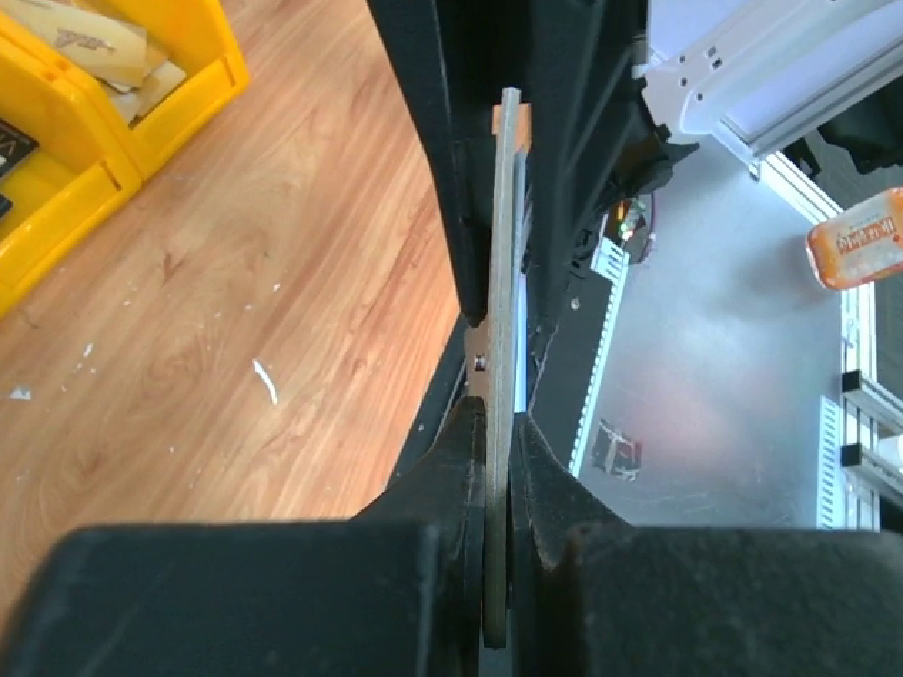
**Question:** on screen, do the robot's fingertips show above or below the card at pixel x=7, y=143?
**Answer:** below

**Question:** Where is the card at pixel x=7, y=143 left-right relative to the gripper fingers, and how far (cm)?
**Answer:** 30.9 cm to the left

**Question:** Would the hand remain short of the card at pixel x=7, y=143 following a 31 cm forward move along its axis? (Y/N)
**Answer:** N

